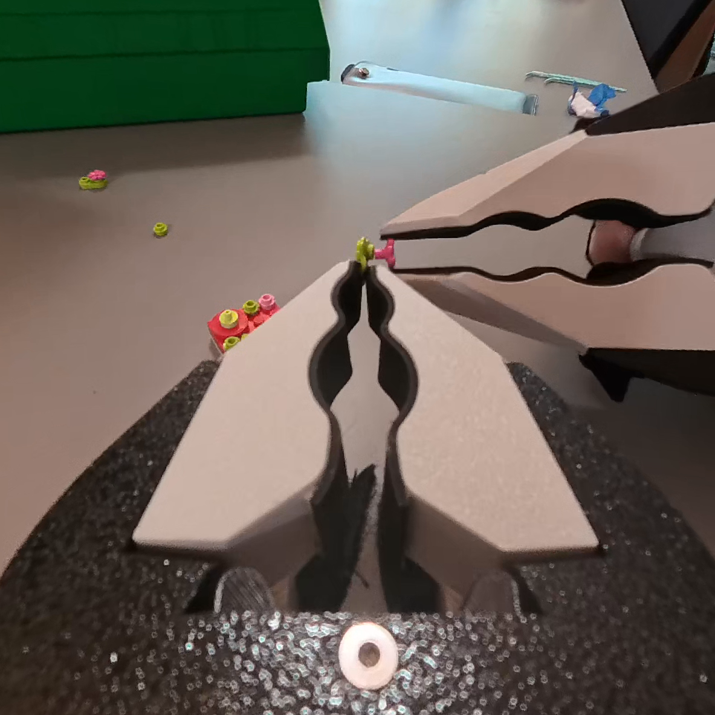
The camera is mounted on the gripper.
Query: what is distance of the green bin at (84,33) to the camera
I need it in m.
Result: The camera sees the green bin at (84,33) at a depth of 0.305 m.
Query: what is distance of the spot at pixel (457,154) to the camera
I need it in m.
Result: The camera sees the spot at pixel (457,154) at a depth of 0.360 m.
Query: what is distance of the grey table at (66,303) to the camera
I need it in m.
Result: The camera sees the grey table at (66,303) at a depth of 0.238 m.
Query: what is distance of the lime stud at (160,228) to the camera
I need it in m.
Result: The camera sees the lime stud at (160,228) at a depth of 0.275 m.
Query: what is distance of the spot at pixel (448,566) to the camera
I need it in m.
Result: The camera sees the spot at pixel (448,566) at a depth of 0.073 m.
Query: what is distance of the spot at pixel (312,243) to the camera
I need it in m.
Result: The camera sees the spot at pixel (312,243) at a depth of 0.279 m.
